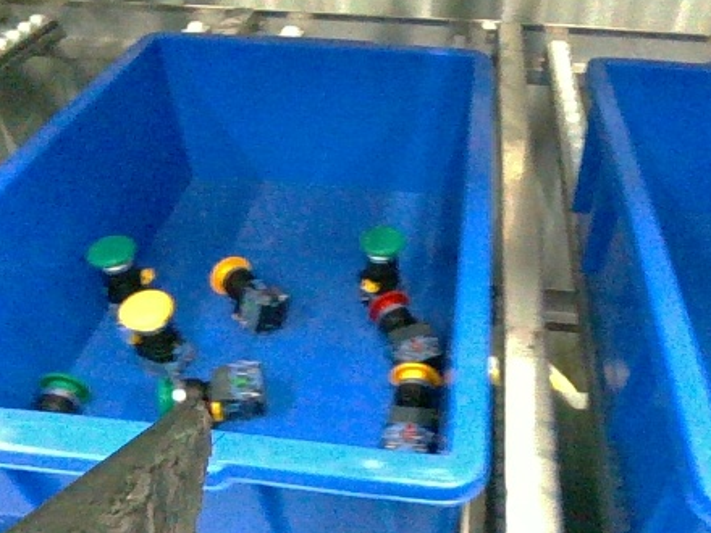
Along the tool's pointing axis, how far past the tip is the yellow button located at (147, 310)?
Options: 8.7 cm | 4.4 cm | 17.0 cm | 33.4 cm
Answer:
33.4 cm
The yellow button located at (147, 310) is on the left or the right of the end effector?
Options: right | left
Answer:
left
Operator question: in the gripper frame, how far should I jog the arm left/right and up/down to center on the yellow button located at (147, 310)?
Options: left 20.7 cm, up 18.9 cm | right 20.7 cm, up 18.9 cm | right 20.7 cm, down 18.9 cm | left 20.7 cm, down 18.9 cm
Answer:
left 20.7 cm, down 18.9 cm
